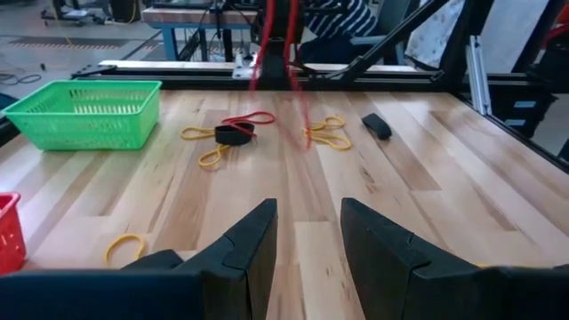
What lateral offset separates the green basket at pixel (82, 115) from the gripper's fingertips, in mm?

left by 246 mm

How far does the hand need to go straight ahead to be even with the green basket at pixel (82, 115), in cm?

23 cm

